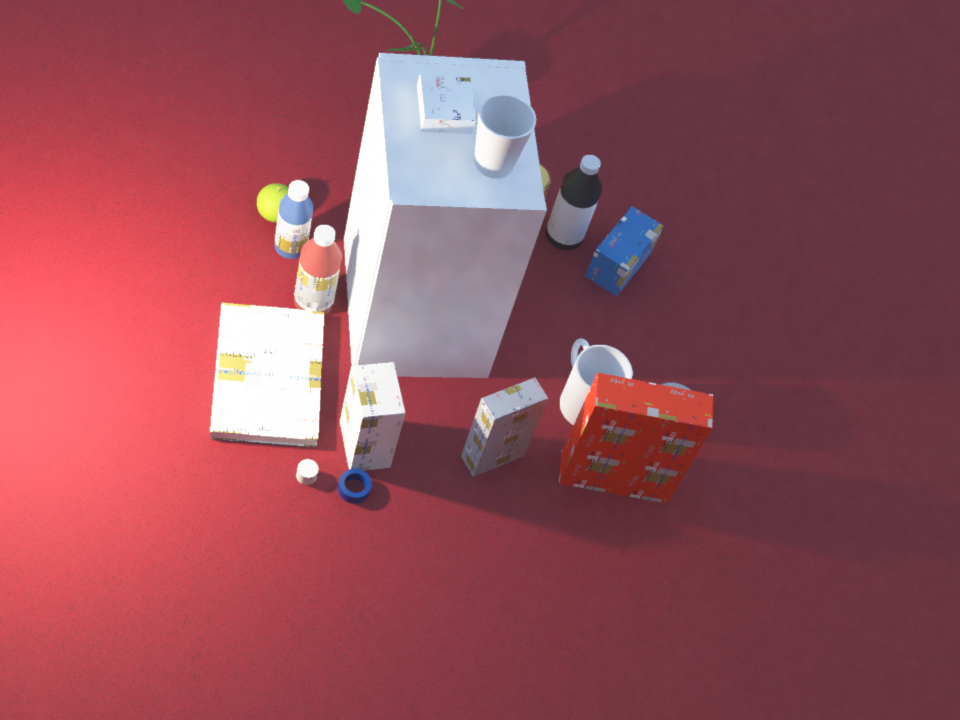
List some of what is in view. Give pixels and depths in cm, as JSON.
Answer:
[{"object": "book", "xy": [268, 375], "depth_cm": 235.3}, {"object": "box", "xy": [372, 416], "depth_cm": 219.0}]

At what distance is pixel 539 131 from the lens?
2.746 m

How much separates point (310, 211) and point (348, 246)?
9.2cm

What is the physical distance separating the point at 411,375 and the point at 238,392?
0.268 metres

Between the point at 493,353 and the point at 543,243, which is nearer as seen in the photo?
the point at 493,353

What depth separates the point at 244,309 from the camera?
2.409m

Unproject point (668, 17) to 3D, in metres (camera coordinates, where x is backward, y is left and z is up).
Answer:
(-2.960, -0.352, 0.639)

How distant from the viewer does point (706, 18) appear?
2978 millimetres

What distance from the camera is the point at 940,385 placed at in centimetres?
260.3

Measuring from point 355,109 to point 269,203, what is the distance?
297 millimetres

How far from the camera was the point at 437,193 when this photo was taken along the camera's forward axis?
208.5 cm

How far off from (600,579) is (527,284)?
52.3 cm

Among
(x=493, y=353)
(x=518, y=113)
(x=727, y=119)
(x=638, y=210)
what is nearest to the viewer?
(x=518, y=113)

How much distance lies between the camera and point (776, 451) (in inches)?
97.33

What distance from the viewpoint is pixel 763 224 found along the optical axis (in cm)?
272.4

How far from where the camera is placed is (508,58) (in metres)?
2.827

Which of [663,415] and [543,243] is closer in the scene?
[663,415]

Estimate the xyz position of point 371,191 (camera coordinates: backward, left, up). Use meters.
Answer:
(-2.234, 0.153, 0.237)
